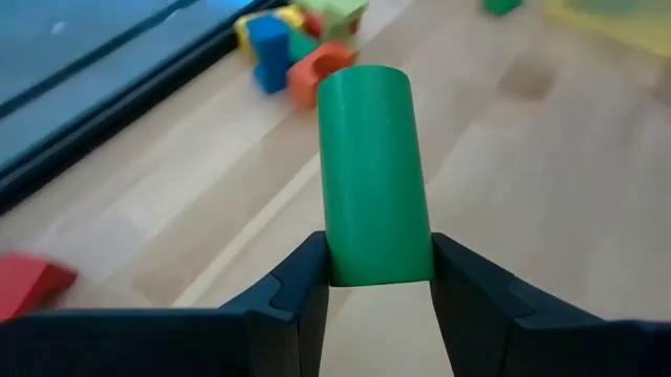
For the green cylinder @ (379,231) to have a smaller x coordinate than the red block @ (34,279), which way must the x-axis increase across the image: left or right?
left
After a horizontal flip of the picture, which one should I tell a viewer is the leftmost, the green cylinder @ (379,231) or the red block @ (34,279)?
the green cylinder
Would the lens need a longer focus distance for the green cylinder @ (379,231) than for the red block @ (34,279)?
no
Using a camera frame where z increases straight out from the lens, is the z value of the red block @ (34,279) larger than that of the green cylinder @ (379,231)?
yes
